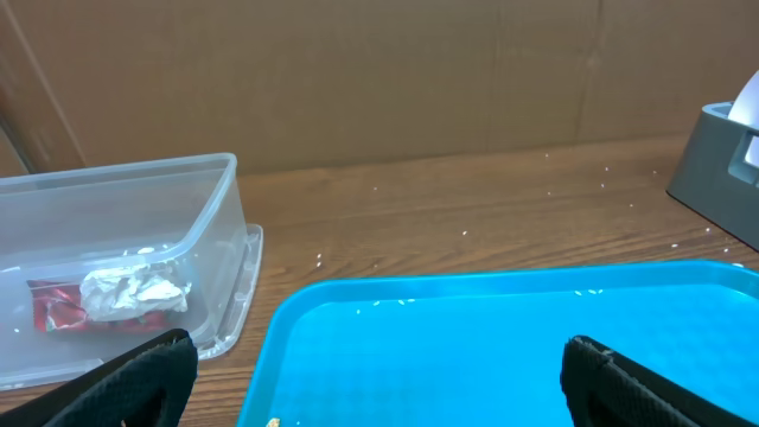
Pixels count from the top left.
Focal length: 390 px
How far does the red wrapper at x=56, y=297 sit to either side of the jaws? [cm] Maybe 23.0 centimeters left.
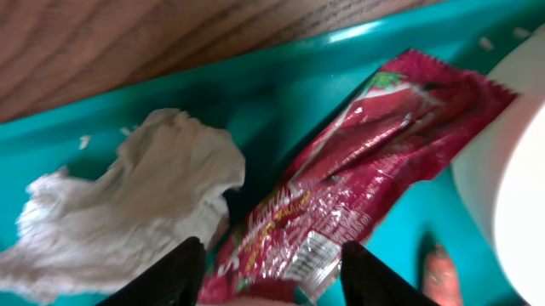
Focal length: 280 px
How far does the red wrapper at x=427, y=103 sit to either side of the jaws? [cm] Maybe 5.3 centimeters right.
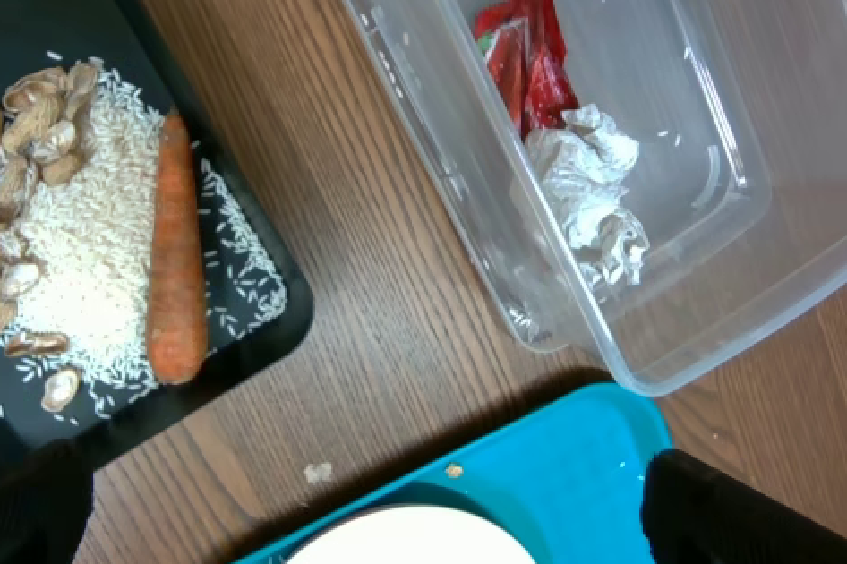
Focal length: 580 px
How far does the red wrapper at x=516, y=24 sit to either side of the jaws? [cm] Maybe 7.3 centimeters right.
